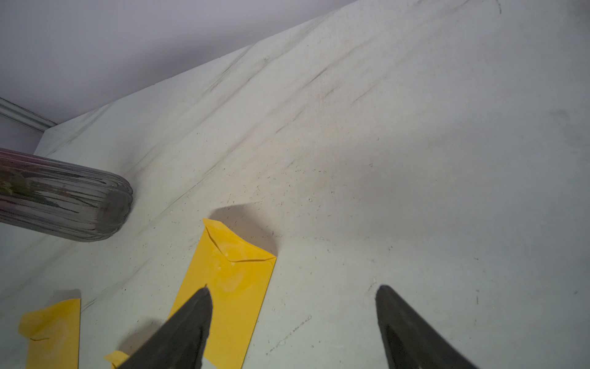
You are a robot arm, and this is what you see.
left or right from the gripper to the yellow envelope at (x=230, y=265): left
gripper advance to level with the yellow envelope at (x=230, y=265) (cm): 10.7
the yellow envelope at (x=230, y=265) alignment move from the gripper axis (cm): left: 7.1, then down: 9.8
